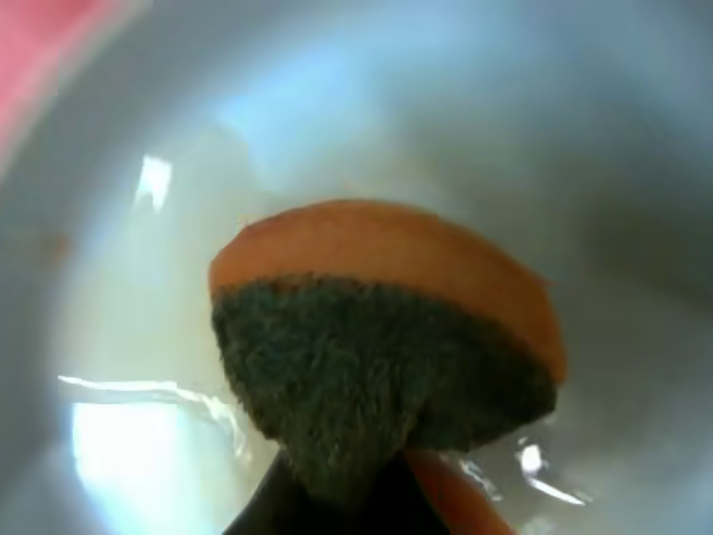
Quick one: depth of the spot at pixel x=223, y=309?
0.092 m

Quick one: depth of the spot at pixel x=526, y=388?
0.099 m

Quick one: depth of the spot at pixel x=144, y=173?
0.090 m

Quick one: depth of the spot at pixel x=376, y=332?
0.085 m

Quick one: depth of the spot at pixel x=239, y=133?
0.090 m

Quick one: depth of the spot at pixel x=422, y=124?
0.092 m

